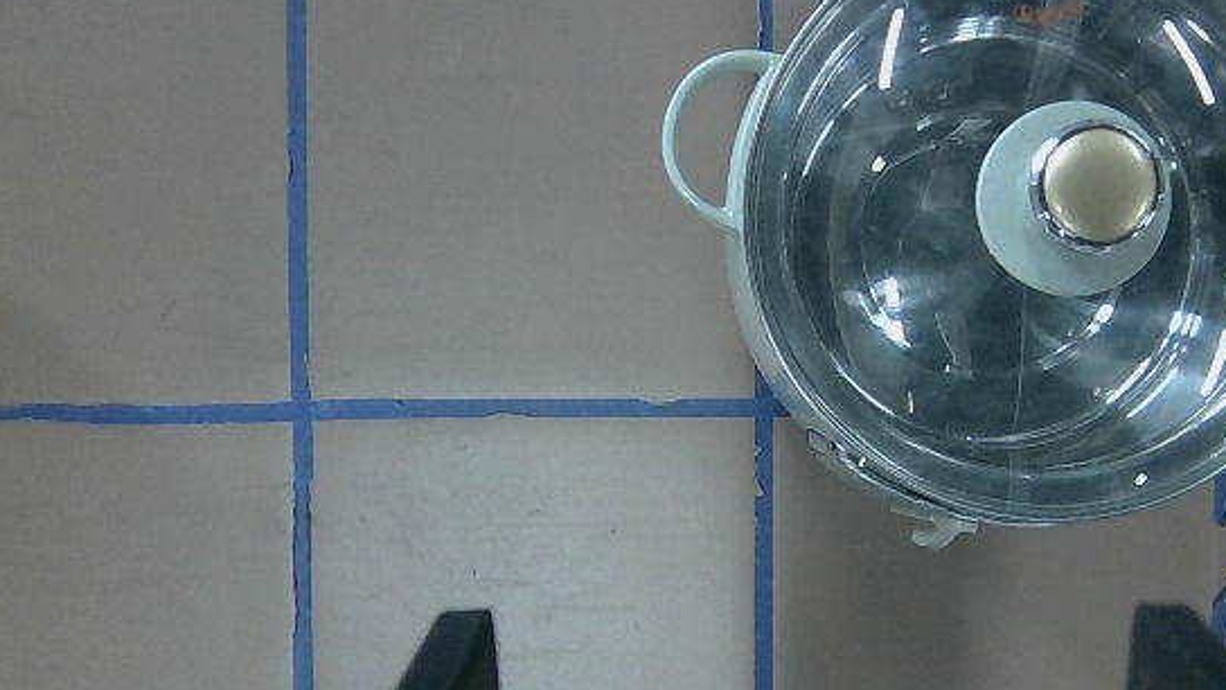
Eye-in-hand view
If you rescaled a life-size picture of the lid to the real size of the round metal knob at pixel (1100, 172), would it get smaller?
Yes
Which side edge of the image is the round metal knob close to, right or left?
Right
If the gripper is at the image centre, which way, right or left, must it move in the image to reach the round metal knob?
Right
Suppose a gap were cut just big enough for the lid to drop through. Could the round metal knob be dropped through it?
Yes
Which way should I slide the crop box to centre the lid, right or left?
Right
